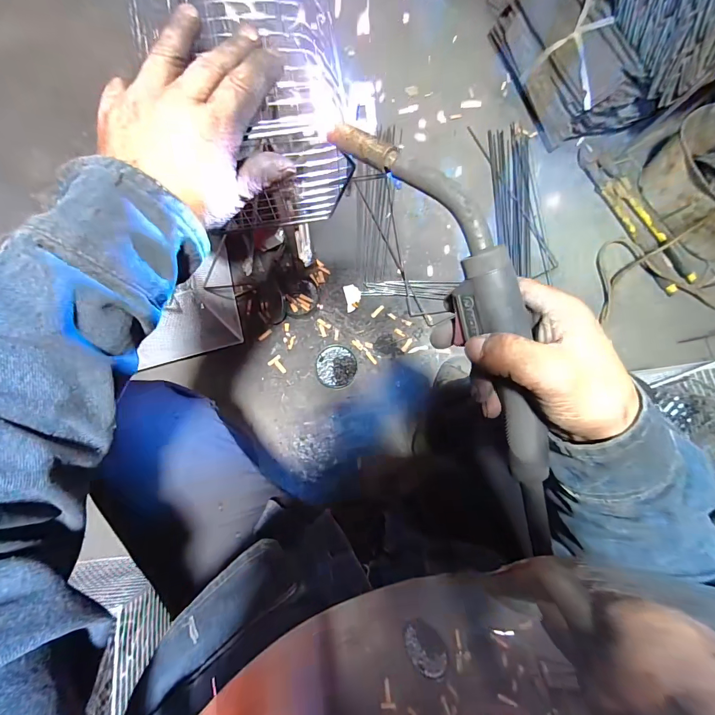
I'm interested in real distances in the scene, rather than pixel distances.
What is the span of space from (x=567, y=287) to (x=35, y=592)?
101.3 centimetres

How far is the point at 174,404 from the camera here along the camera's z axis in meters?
0.382

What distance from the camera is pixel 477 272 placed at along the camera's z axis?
213 mm

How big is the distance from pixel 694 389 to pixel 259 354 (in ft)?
2.731

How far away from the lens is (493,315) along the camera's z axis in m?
0.217

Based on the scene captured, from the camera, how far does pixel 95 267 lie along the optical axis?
19.1 cm

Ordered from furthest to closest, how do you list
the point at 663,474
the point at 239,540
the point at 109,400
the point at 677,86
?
the point at 677,86
the point at 239,540
the point at 663,474
the point at 109,400

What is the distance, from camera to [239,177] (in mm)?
244

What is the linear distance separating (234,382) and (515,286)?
0.719 metres

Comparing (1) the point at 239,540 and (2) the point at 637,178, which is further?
(2) the point at 637,178

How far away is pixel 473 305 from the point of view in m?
0.223

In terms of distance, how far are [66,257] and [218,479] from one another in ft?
0.930

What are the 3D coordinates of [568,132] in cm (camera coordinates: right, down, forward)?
(51.0, -54.5, 86.4)

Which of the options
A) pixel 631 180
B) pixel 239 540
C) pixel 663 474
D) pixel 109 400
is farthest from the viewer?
pixel 631 180

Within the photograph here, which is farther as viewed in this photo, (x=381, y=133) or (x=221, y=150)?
(x=381, y=133)

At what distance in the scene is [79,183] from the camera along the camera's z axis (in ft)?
0.662

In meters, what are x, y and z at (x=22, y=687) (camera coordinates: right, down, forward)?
(-0.134, 0.132, 0.143)

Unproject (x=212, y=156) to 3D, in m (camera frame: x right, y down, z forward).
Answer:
(-0.087, -0.121, 0.216)

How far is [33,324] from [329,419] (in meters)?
0.669

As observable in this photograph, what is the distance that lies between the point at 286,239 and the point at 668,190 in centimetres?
89.5

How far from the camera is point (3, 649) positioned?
0.449ft

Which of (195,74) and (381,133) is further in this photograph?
(381,133)

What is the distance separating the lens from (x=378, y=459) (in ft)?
2.583
